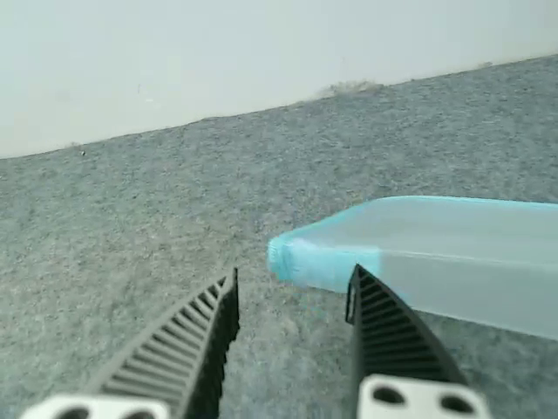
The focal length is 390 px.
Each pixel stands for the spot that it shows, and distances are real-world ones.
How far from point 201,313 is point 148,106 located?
0.333 metres

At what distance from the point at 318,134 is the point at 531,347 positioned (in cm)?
21.1

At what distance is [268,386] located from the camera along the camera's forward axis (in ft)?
0.629

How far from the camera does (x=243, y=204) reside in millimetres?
287

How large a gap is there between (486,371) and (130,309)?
195 millimetres

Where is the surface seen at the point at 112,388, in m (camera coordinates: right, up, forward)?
(-0.032, -0.036, 0.078)

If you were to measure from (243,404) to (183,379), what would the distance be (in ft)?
0.403

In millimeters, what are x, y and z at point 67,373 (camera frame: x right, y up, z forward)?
(-117, -93, 221)

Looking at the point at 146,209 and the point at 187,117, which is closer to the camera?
the point at 146,209

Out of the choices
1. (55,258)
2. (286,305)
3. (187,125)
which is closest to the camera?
(286,305)

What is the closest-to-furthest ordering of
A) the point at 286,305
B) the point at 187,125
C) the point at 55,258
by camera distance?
the point at 286,305 → the point at 55,258 → the point at 187,125

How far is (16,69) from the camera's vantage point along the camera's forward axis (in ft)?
1.182

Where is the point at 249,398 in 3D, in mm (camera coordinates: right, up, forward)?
(-13, -92, 190)

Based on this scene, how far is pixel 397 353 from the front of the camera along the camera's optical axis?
8.7 cm

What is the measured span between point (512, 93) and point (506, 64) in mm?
50

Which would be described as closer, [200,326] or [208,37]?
[200,326]

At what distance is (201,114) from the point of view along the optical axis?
15.54 inches

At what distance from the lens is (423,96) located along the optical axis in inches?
13.31

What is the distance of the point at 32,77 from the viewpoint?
367mm

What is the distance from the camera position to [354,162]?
0.295m

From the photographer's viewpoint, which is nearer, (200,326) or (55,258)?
(200,326)

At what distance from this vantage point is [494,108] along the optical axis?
11.97 inches

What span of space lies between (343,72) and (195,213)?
0.668 ft
